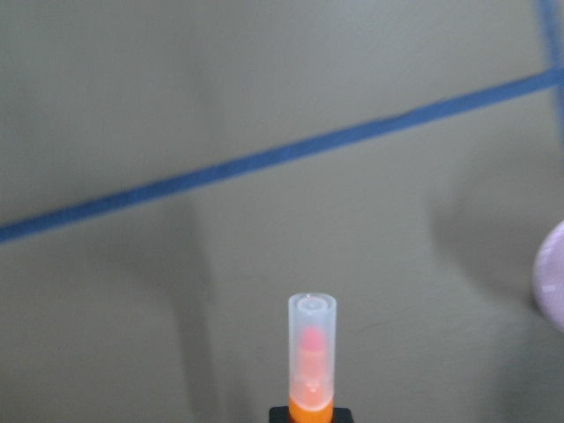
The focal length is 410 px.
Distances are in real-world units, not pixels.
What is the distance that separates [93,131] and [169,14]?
8.3cm

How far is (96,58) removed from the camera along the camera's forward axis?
0.243 m

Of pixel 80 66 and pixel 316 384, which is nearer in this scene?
pixel 316 384

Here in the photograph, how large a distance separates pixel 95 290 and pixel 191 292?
0.059m

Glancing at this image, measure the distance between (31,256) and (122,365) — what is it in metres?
0.087

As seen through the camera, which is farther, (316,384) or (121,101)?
(121,101)

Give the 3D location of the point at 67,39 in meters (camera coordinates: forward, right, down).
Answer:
(0.242, -0.127, -0.103)

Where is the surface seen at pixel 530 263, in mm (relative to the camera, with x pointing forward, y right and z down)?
(260, 158, 31)

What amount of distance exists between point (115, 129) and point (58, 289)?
10.4cm

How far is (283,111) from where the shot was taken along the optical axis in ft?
0.817

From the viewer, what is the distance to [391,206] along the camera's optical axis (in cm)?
25.5

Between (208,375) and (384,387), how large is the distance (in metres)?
0.112

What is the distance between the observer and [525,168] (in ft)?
0.842

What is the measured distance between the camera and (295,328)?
0.465 ft

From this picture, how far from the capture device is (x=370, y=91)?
250 mm

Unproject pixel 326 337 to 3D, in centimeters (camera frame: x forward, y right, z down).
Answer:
(14.1, 1.5, 4.3)

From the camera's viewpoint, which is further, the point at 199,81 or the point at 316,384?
the point at 199,81

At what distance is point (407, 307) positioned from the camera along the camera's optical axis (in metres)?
0.260

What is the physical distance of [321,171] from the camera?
0.252 m

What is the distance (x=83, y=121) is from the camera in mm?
245

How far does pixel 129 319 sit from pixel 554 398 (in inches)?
10.98
